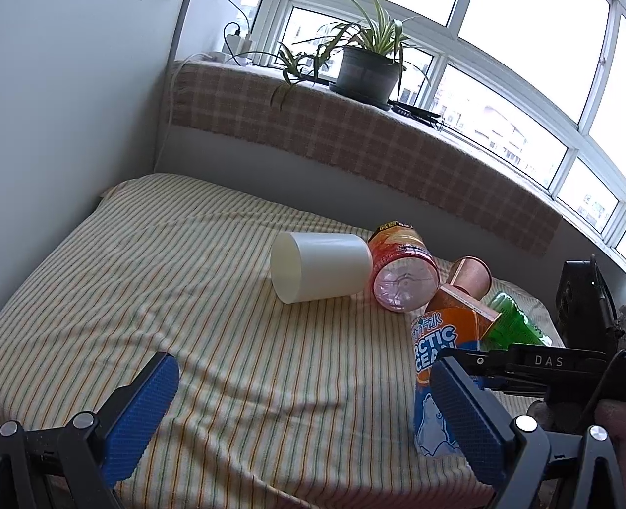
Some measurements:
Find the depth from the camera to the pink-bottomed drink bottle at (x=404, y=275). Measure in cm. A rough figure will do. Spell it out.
thirty-five centimetres

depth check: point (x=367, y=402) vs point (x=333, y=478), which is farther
point (x=367, y=402)

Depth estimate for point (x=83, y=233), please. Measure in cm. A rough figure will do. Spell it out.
thirty centimetres

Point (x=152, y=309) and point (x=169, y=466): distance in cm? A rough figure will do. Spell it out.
fifteen centimetres

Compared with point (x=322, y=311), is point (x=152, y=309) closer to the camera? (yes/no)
yes

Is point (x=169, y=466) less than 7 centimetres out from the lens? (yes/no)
no

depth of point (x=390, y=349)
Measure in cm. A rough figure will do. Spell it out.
thirty-two centimetres

